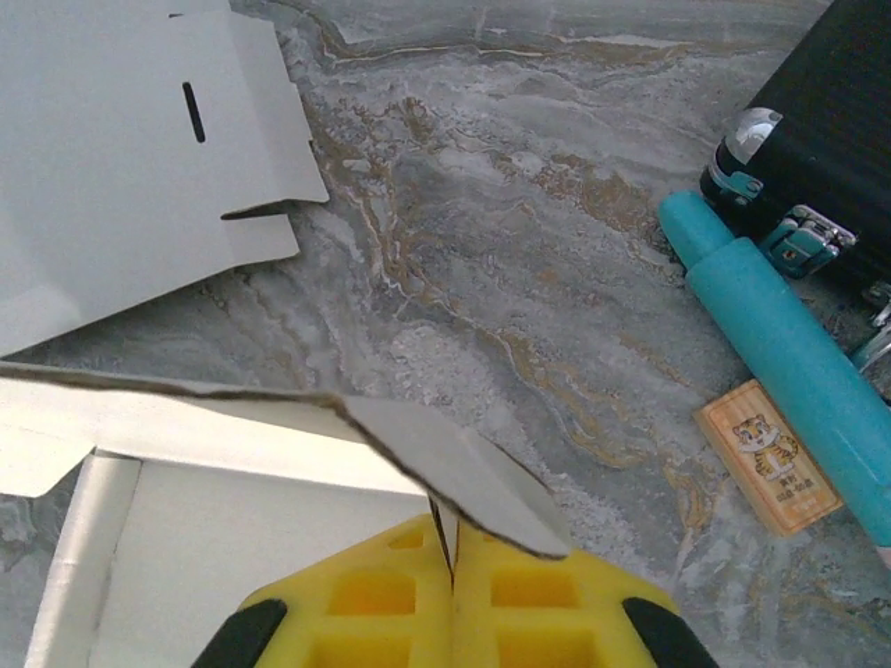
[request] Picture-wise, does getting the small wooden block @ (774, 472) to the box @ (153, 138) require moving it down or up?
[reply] up
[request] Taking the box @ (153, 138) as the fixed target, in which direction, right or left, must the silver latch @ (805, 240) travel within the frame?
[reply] left
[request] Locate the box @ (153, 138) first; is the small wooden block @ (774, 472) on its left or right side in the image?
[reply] right
